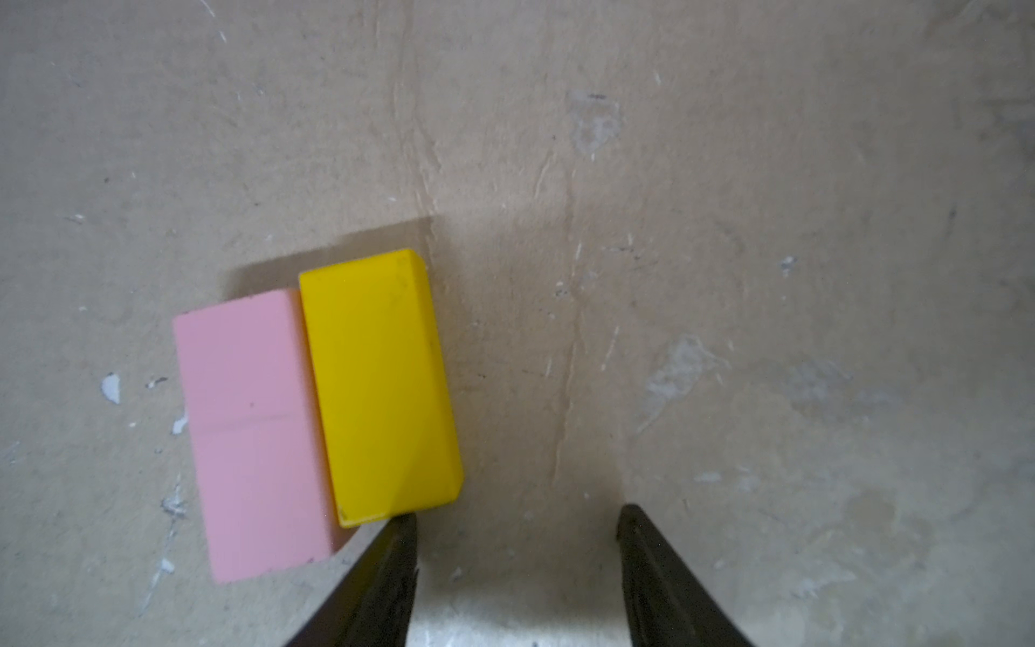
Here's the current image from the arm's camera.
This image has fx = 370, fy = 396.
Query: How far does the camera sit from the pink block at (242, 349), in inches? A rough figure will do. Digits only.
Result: 3
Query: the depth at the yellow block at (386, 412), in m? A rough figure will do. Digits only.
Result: 0.09
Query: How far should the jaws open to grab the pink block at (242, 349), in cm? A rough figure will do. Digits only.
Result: 3
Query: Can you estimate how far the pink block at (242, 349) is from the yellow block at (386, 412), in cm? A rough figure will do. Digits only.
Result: 4
